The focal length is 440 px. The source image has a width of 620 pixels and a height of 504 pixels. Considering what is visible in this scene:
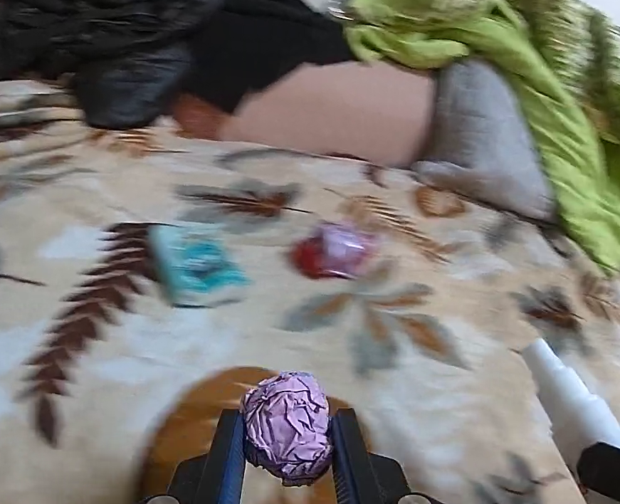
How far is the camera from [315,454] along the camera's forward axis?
0.100 metres

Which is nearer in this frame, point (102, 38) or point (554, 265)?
point (102, 38)

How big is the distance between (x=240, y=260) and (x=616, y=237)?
0.751 meters

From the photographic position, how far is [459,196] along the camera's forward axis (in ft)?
2.347

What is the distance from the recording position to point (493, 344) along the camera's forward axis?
14.16 inches

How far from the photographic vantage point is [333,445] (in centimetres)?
10.2

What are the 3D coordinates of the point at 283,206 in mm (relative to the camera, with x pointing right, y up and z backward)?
(-28, 50, -472)

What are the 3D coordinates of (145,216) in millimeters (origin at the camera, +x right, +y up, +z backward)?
(-146, 34, -373)

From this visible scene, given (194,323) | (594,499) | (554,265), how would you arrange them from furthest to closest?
1. (554,265)
2. (194,323)
3. (594,499)

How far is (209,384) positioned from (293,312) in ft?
0.329

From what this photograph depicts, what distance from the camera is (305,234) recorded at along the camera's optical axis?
1.390 ft

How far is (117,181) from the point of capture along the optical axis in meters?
0.406

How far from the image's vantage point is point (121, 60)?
1.754ft

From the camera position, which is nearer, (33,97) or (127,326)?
(127,326)

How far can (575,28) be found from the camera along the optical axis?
73.4 centimetres

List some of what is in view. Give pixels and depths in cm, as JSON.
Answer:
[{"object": "crumpled lilac foil ball", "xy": [289, 438], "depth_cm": 10.2}]

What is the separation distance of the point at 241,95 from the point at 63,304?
0.500 meters

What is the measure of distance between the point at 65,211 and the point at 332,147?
0.520 metres
